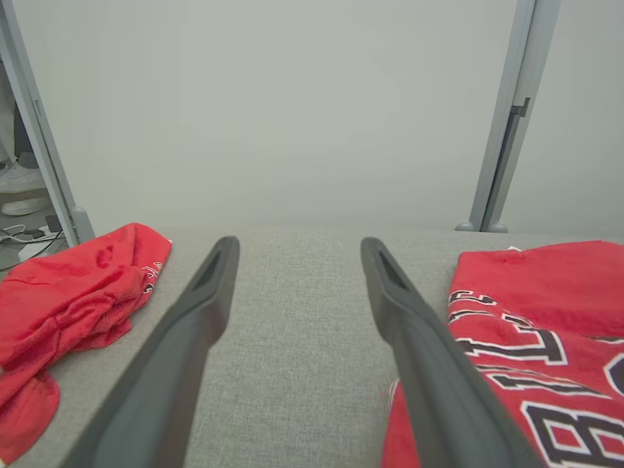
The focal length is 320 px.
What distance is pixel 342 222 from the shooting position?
75.1 centimetres

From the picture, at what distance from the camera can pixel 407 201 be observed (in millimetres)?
707

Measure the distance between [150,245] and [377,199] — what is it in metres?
0.484

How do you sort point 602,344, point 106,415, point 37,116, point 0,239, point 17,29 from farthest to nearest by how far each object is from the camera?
point 0,239 > point 37,116 > point 17,29 > point 602,344 > point 106,415

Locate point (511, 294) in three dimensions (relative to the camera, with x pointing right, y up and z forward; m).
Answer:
(0.157, -0.048, 0.251)

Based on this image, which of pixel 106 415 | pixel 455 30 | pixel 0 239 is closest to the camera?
pixel 106 415

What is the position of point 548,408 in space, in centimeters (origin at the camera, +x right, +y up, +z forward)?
(11.4, -8.4, 15.1)

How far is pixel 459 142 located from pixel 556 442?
1.958 ft

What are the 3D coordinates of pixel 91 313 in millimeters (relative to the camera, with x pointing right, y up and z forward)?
(-172, -62, 244)

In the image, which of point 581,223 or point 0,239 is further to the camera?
point 0,239

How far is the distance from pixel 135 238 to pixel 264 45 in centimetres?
43.4

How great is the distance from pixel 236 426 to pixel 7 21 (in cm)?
92.4

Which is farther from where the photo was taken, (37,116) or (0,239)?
(0,239)

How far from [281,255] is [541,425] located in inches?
10.83

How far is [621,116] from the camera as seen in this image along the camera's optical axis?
0.572 metres

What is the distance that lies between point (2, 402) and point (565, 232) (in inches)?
36.08

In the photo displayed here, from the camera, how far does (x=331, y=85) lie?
61.0cm

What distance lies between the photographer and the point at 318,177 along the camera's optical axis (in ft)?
2.312

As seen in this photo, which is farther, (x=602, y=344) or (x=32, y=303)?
(x=32, y=303)

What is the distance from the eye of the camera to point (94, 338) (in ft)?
0.829

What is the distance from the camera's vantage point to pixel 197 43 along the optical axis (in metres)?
0.598

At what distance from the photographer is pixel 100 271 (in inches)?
11.24

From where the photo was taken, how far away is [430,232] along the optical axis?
42.7cm
